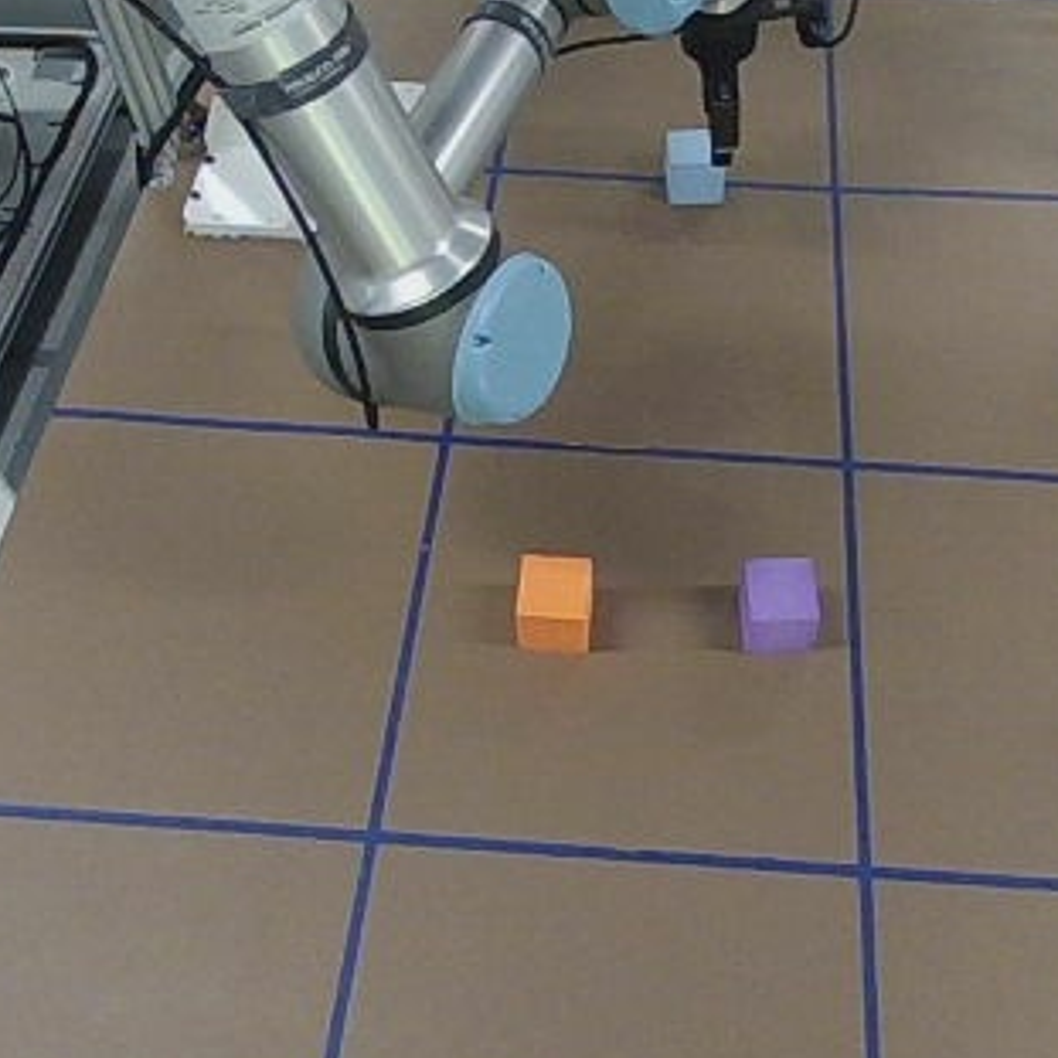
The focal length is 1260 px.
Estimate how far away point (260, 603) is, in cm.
114.2
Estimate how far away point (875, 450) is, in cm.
124.6
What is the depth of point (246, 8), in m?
0.674
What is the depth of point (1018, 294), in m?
1.368
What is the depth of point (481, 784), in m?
1.044
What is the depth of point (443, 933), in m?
0.976
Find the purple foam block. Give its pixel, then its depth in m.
(780, 593), 1.082 m
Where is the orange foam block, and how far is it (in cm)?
(556, 593), 107.7 cm
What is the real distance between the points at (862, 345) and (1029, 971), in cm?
63.7
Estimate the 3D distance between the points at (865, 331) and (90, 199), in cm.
189.5
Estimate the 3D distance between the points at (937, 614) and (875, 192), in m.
0.558
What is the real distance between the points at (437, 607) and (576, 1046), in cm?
39.3
